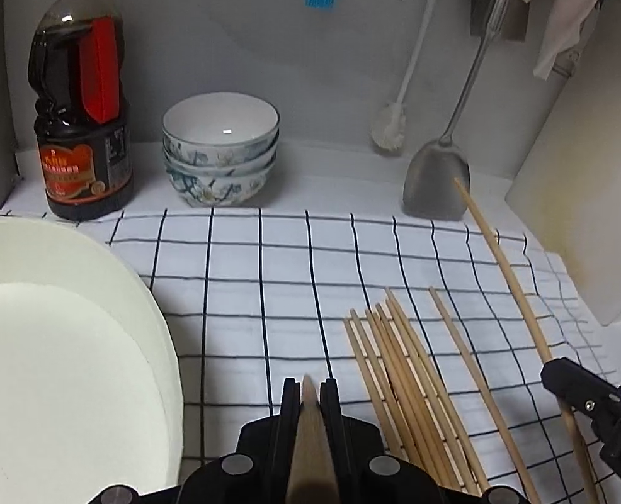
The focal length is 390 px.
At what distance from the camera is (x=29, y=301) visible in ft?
0.771

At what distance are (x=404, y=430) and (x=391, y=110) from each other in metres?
0.367

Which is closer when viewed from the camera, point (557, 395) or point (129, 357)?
point (557, 395)

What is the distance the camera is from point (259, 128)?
353mm

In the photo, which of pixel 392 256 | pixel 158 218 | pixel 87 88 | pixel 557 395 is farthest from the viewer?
pixel 392 256

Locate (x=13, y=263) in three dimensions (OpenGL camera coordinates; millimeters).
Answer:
(-227, -2, -232)

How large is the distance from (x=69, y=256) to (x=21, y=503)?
0.167 m

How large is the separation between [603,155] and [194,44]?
52.2 cm

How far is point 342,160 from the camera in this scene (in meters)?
0.495

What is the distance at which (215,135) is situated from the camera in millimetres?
347

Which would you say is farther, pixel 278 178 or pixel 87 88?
pixel 278 178

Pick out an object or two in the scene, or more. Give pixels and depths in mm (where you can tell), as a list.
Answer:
- metal spatula (434,174): 428 mm
- checked cloth (283,275): 344 mm
- soy sauce bottle (82,111): 292 mm
- bamboo chopstick (310,452)

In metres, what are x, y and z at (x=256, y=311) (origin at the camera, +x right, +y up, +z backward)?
(-0.044, -0.048, -0.310)

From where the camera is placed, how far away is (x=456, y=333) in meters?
0.332

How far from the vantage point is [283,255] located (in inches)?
14.04

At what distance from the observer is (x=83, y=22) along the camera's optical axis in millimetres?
243

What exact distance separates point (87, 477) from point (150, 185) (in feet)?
1.080

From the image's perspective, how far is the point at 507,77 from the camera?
1.465 ft
